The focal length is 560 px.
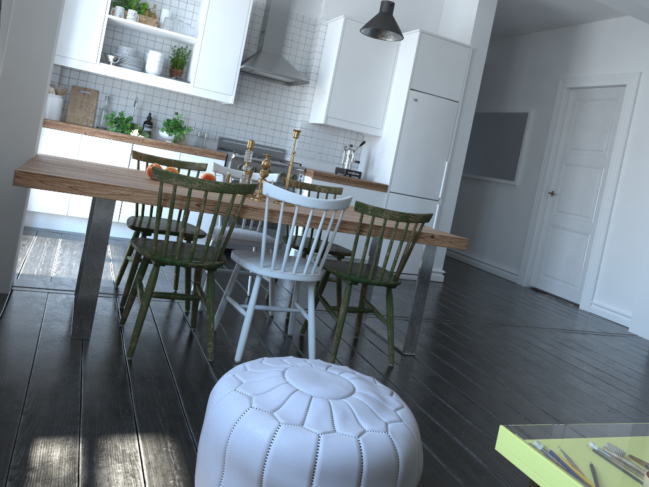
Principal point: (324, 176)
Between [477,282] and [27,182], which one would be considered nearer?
[27,182]

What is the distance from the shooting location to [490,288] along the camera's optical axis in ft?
19.4

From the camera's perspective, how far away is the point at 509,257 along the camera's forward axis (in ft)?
22.4

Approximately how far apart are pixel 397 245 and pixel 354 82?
163 cm

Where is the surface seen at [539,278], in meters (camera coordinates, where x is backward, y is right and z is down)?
(-6.41, 2.47, 1.17)

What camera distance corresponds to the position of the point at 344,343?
10.3 ft

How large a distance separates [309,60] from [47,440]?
4.54 metres

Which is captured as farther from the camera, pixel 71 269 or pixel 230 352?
pixel 71 269

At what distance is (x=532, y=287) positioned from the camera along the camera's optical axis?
22.0 ft

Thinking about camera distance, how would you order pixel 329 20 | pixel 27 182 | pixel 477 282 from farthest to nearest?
pixel 477 282, pixel 329 20, pixel 27 182

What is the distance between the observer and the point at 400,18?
19.5ft

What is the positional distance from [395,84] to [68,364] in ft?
13.3

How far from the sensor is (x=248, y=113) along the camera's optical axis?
5550mm

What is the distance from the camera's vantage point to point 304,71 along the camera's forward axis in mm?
5735

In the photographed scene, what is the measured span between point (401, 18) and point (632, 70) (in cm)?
242

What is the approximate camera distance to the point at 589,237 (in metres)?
5.89

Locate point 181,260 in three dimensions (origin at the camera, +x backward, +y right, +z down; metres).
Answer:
(-2.41, -0.62, 0.36)

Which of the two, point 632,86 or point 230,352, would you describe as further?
point 632,86

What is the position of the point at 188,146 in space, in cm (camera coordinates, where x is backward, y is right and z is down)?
(-495, -120, -27)

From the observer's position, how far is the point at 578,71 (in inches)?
249

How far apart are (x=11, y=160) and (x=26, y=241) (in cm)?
144

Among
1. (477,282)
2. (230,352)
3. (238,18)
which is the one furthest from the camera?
(477,282)

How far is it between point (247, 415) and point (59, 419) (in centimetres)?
82
